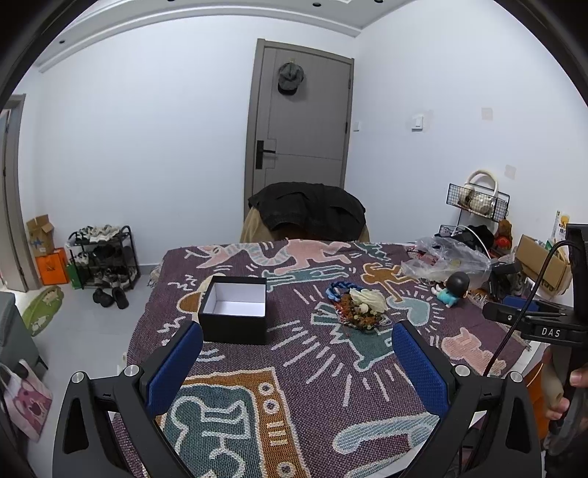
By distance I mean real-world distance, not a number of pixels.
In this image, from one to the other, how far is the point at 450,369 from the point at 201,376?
0.997 ft

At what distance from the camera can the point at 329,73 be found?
147.6 centimetres

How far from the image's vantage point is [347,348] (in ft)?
1.136

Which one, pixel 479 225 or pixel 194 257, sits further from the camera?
pixel 479 225

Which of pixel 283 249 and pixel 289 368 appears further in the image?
pixel 283 249

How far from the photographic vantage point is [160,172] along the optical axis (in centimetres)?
146.9

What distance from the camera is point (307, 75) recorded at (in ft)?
4.744

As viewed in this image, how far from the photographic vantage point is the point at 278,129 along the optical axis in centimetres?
161.1

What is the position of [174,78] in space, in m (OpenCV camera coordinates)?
(-0.943, -1.380, 1.158)

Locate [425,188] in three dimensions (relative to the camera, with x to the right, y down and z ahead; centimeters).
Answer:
(72.6, -37.6, 107.9)

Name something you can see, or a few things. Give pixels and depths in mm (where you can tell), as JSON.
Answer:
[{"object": "dark jacket", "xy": [307, 210], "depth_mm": 894}, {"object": "open black box", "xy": [235, 311]}, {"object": "shoe rack", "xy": [103, 257], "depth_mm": 1358}]

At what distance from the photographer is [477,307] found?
1.452 feet

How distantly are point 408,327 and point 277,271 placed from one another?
476mm

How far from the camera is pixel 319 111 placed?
1.626 metres

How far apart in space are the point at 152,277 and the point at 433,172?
133.9cm

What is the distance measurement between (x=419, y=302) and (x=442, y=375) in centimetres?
47.6

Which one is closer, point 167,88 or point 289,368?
point 289,368

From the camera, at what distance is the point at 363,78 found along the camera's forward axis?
4.630 ft
